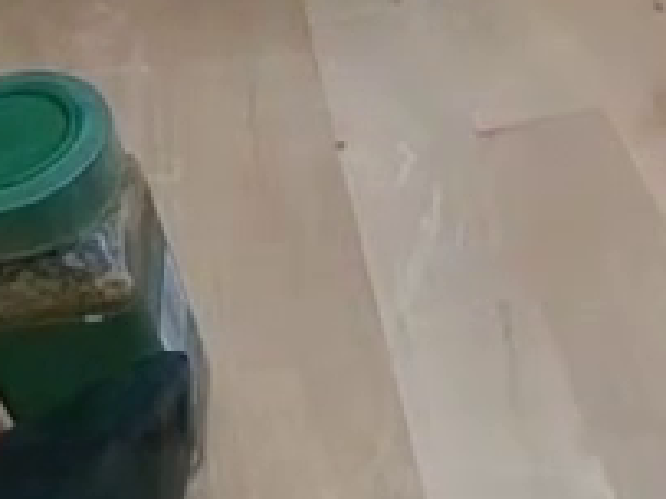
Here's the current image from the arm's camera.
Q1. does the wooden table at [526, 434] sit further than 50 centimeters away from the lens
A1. No.

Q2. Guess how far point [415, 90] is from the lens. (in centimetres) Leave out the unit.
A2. 38.6

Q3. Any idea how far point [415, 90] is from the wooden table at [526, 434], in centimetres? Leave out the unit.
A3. 14.9

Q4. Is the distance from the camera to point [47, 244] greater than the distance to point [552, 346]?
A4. No.

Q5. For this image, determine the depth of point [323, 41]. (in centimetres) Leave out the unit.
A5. 41.2

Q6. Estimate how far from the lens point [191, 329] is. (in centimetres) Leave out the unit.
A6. 29.7

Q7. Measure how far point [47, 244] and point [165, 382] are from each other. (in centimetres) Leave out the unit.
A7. 13.1

